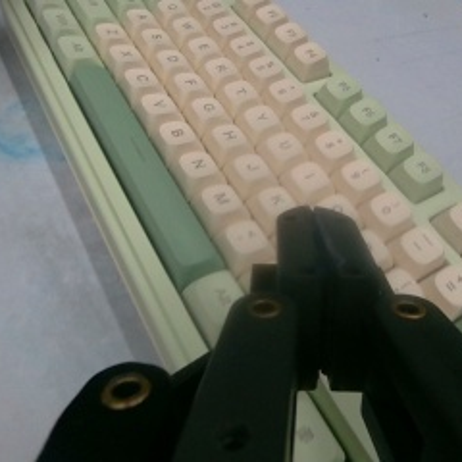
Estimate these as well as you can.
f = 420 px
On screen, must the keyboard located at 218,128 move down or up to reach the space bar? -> down
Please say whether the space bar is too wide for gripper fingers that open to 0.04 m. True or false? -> False
